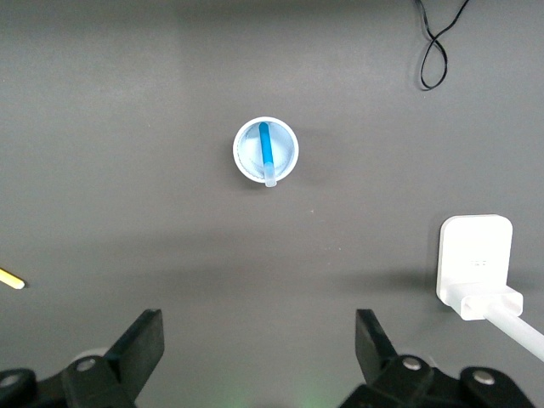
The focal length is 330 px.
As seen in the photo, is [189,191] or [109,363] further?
[189,191]

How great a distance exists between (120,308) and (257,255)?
0.285 meters

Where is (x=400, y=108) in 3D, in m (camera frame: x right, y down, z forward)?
(0.207, -0.159, 0.536)

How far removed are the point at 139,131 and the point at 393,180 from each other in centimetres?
43.8

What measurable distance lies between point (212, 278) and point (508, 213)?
54.2cm

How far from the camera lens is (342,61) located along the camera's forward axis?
0.521 metres

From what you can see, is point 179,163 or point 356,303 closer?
point 179,163

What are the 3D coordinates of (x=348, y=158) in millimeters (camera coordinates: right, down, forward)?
(124, -79, 555)

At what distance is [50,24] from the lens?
51.2 cm

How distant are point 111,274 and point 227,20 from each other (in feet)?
1.591

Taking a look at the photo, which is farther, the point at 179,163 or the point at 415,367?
the point at 179,163

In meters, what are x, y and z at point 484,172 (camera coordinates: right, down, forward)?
(0.361, -0.055, 0.559)

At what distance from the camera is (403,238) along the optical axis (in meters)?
0.586

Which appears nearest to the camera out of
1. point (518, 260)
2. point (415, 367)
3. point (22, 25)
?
point (415, 367)

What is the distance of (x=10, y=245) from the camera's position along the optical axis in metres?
0.595

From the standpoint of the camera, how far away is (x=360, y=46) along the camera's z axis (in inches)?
20.30

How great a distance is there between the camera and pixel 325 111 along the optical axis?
0.539 metres

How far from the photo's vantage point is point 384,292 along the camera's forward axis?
0.610m

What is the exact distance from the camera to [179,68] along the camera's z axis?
20.68 inches

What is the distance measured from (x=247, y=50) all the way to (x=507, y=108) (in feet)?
1.425

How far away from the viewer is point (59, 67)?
0.526 meters

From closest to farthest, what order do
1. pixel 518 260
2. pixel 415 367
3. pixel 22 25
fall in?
pixel 415 367
pixel 22 25
pixel 518 260

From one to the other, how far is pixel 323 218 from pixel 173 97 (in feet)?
1.058
